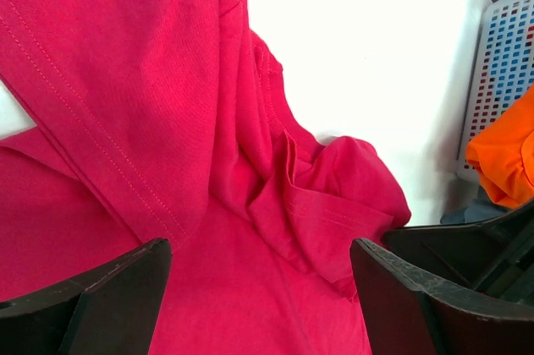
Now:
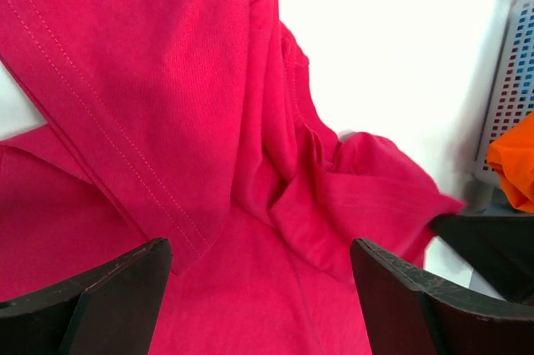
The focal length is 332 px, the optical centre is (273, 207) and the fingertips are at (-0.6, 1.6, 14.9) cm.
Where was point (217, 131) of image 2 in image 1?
[193, 131]
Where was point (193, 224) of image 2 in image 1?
[172, 216]
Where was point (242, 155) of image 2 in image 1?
[218, 153]
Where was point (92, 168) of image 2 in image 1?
[78, 165]
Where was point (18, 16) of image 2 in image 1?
[9, 31]
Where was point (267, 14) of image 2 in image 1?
[236, 25]
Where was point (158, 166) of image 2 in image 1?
[139, 163]
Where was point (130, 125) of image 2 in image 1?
[112, 126]
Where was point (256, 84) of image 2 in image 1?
[229, 89]
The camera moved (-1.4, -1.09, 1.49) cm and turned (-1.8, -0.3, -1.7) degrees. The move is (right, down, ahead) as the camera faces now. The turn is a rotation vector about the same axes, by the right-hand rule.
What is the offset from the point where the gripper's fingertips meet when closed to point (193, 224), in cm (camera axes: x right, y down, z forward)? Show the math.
In image 1: (172, 216)
Lens distortion: small
Without the rotation = (172, 216) rotated by (1.8, 0.3, 1.7) degrees = (174, 203)
Disparity in y = 203 - 224 = -21 px
Pixels from centre = 203 - 207 = -4 px
Depth = (focal length × move down - pixels from centre × move ahead) / disparity = (332 × (-1.09) - (-4) × 1.49) / (-21) = (-361.88 - (-5.96)) / (-21) = -355.92 / (-21) = 16.9 cm
Right of the camera = (x - centre x) × depth / focal length = (193 - 273) × 16.9 / 332 = -4.1 cm
Down from the camera = (y - centre y) × depth / focal length = (224 - 207) × 16.9 / 332 = 0.9 cm
From the fingertips = (right, down, depth) - fingertips = (-4.1, 0.9, 16.9) - (-0.6, 1.6, 14.9) = (-3.5, -0.7, 2.0) cm
Between the fingers? no
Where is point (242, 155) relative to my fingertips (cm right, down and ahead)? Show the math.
In image 1: (218, 153)
Lens distortion: small
Without the rotation = (218, 153) rotated by (1.8, 0.3, 1.7) degrees = (221, 141)
Disparity in x = 221 - 242 = -21 px
Pixels from centre = 221 - 273 = -52 px
Depth = (focal length × move right - pixels from centre × move ahead) / disparity = (332 × (-1.4) - (-52) × 1.49) / (-21) = (-464.8 - (-77.48)) / (-21) = -387.32 / (-21) = 18.4 cm
Right of the camera = (x - centre x) × depth / focal length = (242 - 273) × 18.4 / 332 = -1.7 cm
Down from the camera = (y - centre y) × depth / focal length = (155 - 207) × 18.4 / 332 = -2.9 cm
From the fingertips = (right, down, depth) - fingertips = (-1.7, -2.9, 18.4) - (-0.6, 1.6, 14.9) = (-1.1, -4.5, 3.5) cm
Between the fingers? no
